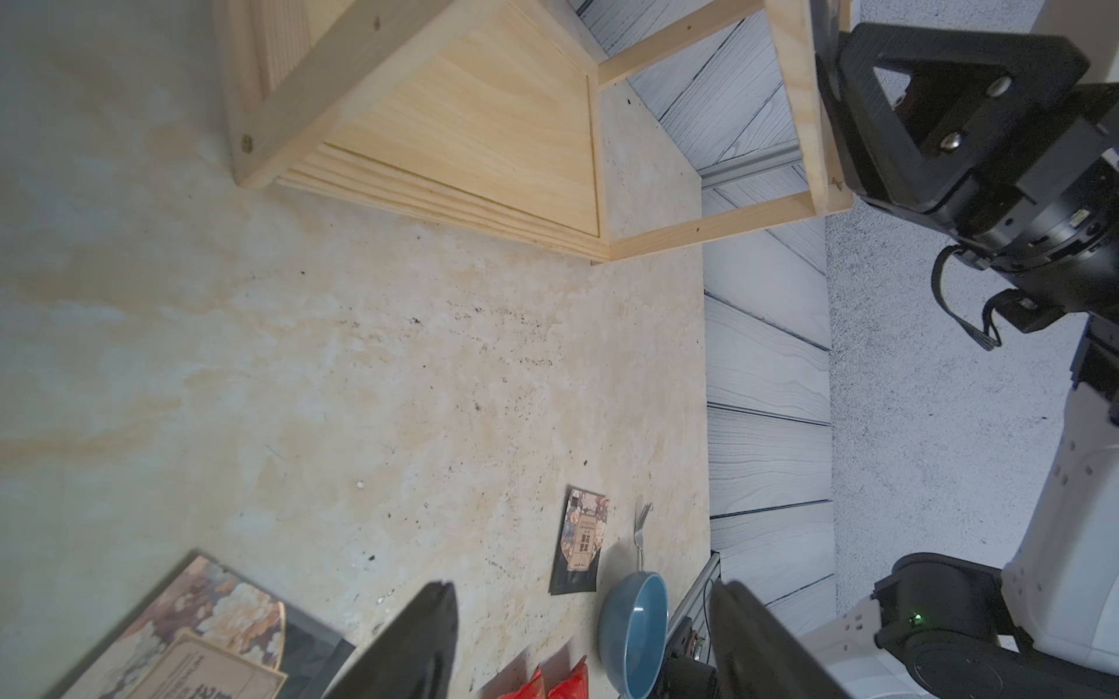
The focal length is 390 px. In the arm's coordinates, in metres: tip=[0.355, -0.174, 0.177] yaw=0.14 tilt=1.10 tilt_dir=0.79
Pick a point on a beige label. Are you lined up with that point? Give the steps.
Beige label: at (196, 671)
Spot straight below the gripper: (281, 507)
Offset right in the picture ≈ -0.026 m
Offset up in the picture ≈ -0.056 m
Picture right, in the arm's axes = (cos(yaw), sin(yaw)) = (cos(0.14), sin(0.14)) = (0.990, 0.140)
Picture up, in the arm's axes = (-sin(yaw), cos(yaw)) = (-0.140, 0.990)
Move = offset right × picture right + offset up × picture up = -0.026 × (0.990, 0.140) + (-0.056) × (-0.140, 0.990) = (-0.018, -0.059) m
Target = tip + move = (0.355, -0.174) + (-0.018, -0.059) = (0.337, -0.233) m
Length of the move = √((-0.018)² + (-0.059)²) = 0.062 m
Lined up (within 0.02 m)? 0.062 ≥ 0.02, so no
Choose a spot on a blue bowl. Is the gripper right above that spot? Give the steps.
Blue bowl: at (619, 646)
Spot straight below the gripper: (281, 507)
Offset right in the picture ≈ 0.286 m
Offset up in the picture ≈ -0.175 m
Picture right, in the arm's axes = (cos(yaw), sin(yaw)) = (cos(0.14), sin(0.14)) = (0.990, 0.140)
Picture up, in the arm's axes = (-sin(yaw), cos(yaw)) = (-0.140, 0.990)
Move = offset right × picture right + offset up × picture up = 0.286 × (0.990, 0.140) + (-0.175) × (-0.140, 0.990) = (0.308, -0.133) m
Target = tip + move = (0.355, -0.174) + (0.308, -0.133) = (0.663, -0.307) m
Length of the move = √(0.308² + (-0.133)²) = 0.335 m
Lined up (within 0.02 m)? 0.335 ≥ 0.02, so no
